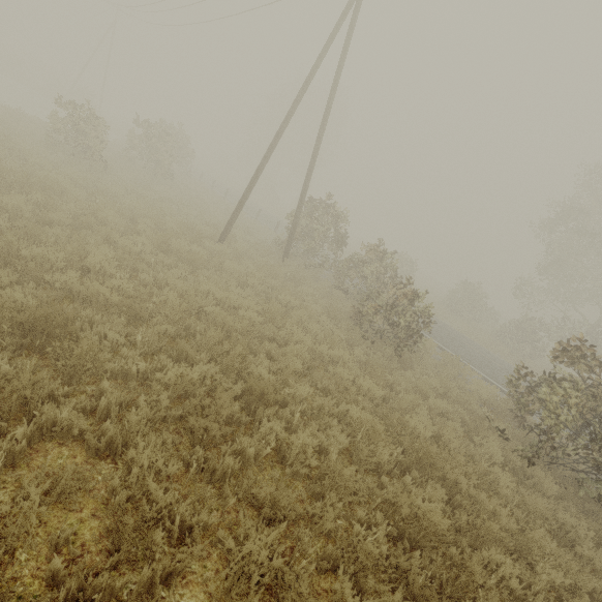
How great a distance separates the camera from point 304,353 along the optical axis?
7369mm

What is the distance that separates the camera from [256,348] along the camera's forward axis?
6.94m

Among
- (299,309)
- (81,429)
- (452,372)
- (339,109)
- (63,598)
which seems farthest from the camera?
(339,109)

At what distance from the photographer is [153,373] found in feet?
16.3

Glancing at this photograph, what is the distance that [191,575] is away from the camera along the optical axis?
299cm

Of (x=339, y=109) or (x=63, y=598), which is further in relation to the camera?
(x=339, y=109)

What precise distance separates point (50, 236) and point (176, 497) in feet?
21.7

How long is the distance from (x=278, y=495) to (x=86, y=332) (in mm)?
3669

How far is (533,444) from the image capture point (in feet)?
25.8

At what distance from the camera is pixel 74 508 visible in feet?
9.50

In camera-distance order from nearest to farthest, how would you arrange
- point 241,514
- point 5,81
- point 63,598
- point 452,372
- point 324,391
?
point 63,598, point 241,514, point 324,391, point 452,372, point 5,81

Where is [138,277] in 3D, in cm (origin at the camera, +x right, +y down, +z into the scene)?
(-365, -52, 730)

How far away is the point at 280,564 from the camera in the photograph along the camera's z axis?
10.5ft

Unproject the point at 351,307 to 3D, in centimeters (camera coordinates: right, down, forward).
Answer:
(172, 24, 1150)

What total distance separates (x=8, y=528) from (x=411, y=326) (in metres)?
9.87

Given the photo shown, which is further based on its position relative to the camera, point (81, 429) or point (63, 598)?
point (81, 429)

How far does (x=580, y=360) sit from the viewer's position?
7512 mm

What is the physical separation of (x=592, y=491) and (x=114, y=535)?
9.14m

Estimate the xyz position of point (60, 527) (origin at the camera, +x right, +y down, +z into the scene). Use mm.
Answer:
(-2154, 2023, 2844)

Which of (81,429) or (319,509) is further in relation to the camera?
(319,509)
